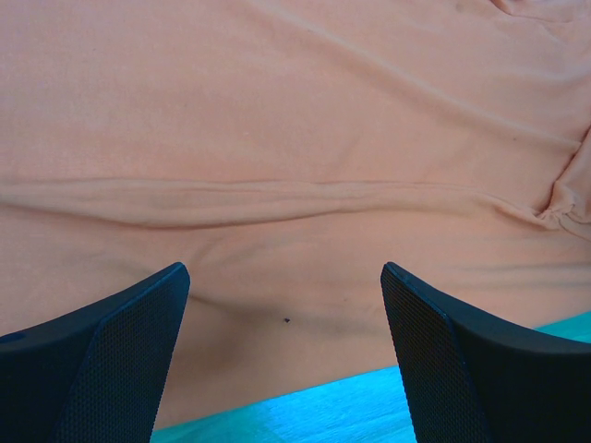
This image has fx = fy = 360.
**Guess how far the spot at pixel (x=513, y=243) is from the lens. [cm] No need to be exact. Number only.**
28

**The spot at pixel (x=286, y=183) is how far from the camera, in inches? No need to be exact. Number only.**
9

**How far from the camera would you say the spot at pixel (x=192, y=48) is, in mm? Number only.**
214

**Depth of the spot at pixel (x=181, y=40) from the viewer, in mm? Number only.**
213

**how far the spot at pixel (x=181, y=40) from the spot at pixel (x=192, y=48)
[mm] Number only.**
8

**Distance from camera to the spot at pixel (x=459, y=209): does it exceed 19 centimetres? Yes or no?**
Yes

